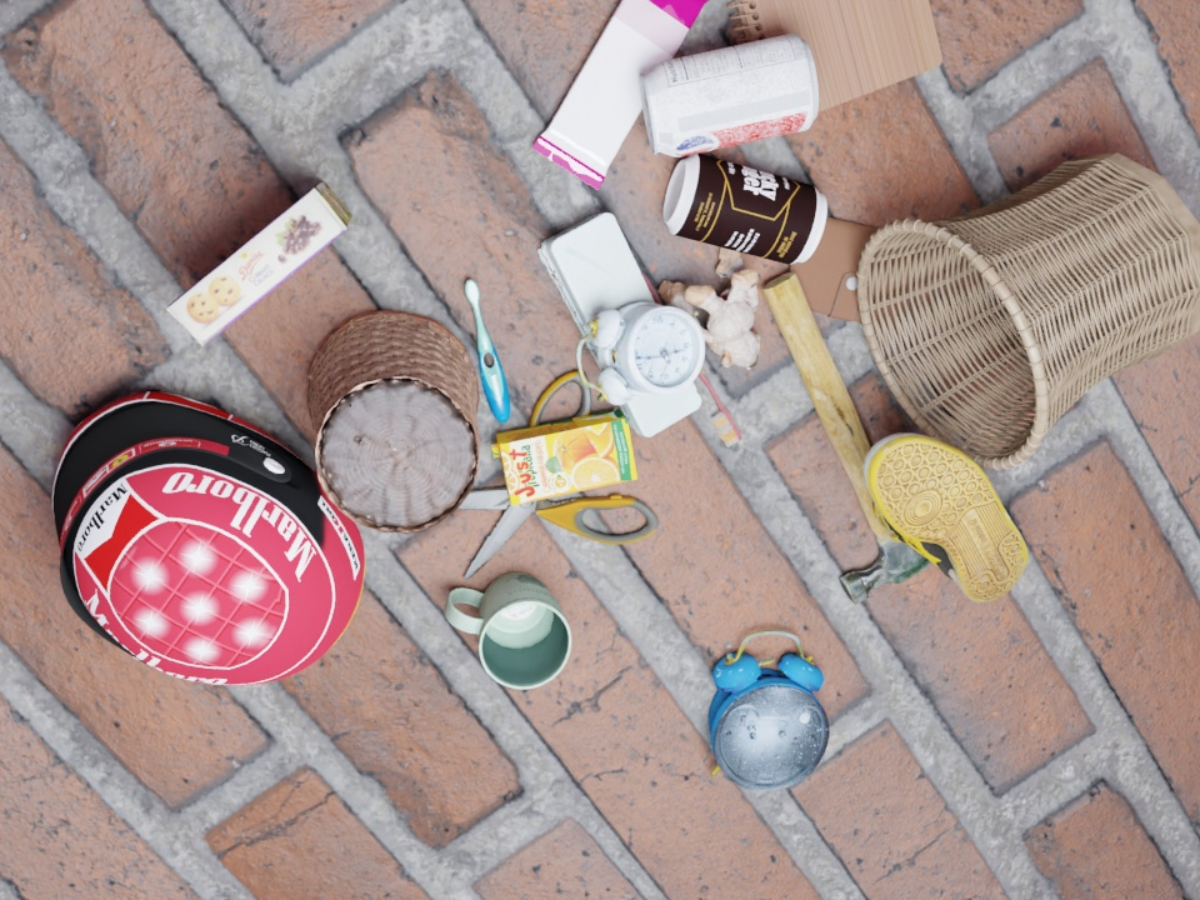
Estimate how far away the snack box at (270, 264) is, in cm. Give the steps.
Opposite edges: (184, 327), (340, 200)
Physical span ≈ 16.0 cm
Span in pixels = √((340 − 184)² + (327 − 200)²) = 201 px
Focal length ≈ 1150 px
Distance = focal length × physical span / span in pixels = 1150 × 16.0 / 201 = 91.5 cm
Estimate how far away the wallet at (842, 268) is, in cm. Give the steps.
Opposite edges: (844, 219), (821, 314)
Physical span ≈ 9.0 cm
Span in pixels = √((844 − 821)² + (314 − 219)²) = 98 px
Distance = focal length × physical span / span in pixels = 1150 × 9.0 / 98 = 105.6 cm
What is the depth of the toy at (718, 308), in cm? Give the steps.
Opposite edges: (722, 249), (722, 365)
Physical span ≈ 10.5 cm
Span in pixels = 365 − 249 = 116 px
Distance = focal length × physical span / span in pixels = 1150 × 10.5 / 116 = 104.1 cm
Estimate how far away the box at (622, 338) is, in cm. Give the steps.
Opposite edges: (583, 222), (680, 420)
Physical span ≈ 19.6 cm
Span in pixels = √((680 − 583)² + (420 − 222)²) = 220 px
Distance = focal length × physical span / span in pixels = 1150 × 19.6 / 220 = 102.5 cm
